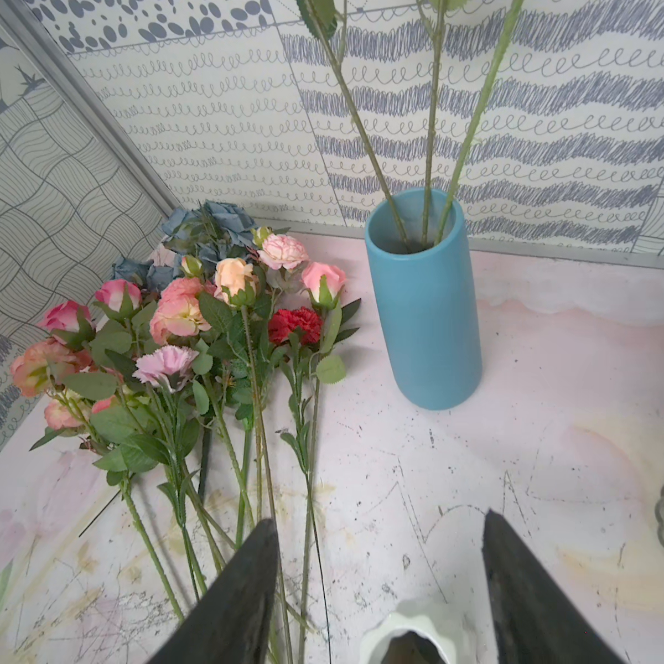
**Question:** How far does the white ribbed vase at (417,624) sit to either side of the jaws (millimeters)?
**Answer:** Right 19 mm.

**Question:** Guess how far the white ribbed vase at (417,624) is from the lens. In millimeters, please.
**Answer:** About 172 mm.

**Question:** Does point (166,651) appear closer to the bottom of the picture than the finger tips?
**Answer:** Yes.

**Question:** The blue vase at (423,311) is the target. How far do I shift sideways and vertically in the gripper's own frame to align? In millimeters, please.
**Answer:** Right 34 mm; down 27 mm.

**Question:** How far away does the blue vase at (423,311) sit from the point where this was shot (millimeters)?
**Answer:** About 277 mm.

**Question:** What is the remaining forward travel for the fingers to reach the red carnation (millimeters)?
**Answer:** About 336 mm.

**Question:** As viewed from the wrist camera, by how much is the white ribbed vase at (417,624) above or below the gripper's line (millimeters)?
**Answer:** Down 105 mm.

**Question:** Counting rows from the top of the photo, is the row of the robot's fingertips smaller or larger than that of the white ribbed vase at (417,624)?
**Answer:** Smaller.

